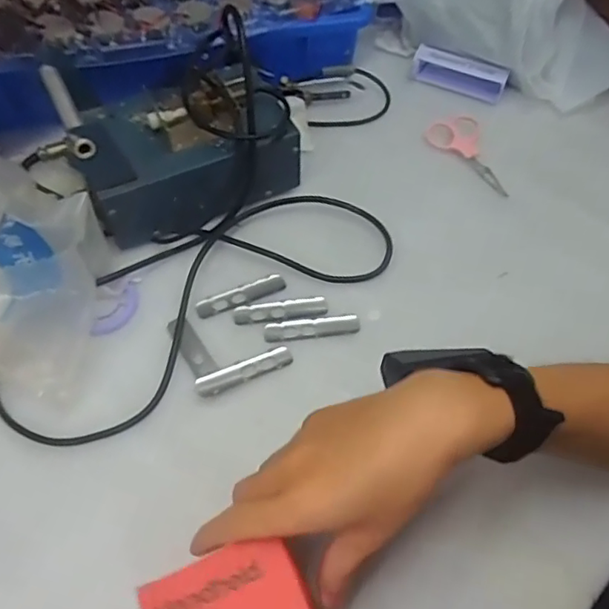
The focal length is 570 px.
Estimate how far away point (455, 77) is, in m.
0.597
